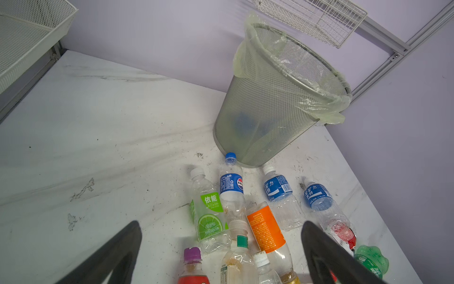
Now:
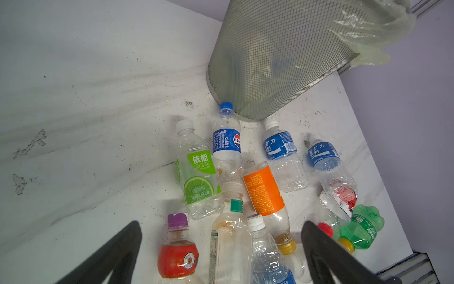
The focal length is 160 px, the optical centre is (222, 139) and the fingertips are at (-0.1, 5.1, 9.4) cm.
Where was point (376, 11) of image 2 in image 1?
[320, 97]
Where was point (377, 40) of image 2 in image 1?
[328, 111]
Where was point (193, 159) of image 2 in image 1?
[205, 199]
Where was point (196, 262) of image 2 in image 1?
out of view
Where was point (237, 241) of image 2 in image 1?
[245, 277]
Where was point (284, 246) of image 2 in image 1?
[289, 283]
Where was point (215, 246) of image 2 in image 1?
[225, 280]
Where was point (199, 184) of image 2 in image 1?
[211, 221]
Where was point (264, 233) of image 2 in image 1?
[269, 269]
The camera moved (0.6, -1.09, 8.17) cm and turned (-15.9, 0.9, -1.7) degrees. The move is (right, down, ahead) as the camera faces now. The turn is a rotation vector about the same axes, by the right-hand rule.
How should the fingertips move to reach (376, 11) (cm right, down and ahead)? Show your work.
Same point in image 1: (320, 97)
Lens distortion: small
Without the rotation = (320, 97) rotated by (15.9, -0.9, 1.7) degrees = (330, 49)
Disparity in x = 330 - 376 = -46 px
Pixels from centre = 330 - 222 = 108 px
Depth = (focal length · move right - pixels from centre · move ahead) / disparity = (160 · 0.6 - 108 · 8.17) / (-46) = (96 - 882.36) / (-46) = -786.36 / (-46) = 17.1 cm
Right of the camera ≈ 16.6 cm
Down from the camera ≈ -12.8 cm
From the fingertips = (right, down, depth) - fingertips = (16.6, -12.8, 17.1) - (-0.1, 5.1, 9.4) = (16.7, -17.9, 7.7) cm
Would closing now pinch that exact spot? no
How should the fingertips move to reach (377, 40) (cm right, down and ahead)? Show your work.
Same point in image 1: (328, 111)
Lens distortion: small
Without the rotation = (328, 111) rotated by (15.9, -0.9, 1.7) degrees = (335, 66)
Disparity in x = 335 - 377 = -42 px
Pixels from centre = 335 - 222 = 113 px
Depth = (focal length · move right - pixels from centre · move ahead) / disparity = (160 · 0.6 - 113 · 8.17) / (-42) = (96 - 923.21) / (-42) = -827.21 / (-42) = 19.7 cm
Right of the camera ≈ 19.2 cm
Down from the camera ≈ -11.4 cm
From the fingertips = (right, down, depth) - fingertips = (19.2, -11.4, 19.7) - (-0.1, 5.1, 9.4) = (19.3, -16.5, 10.3) cm
Would closing now pinch that exact spot? no
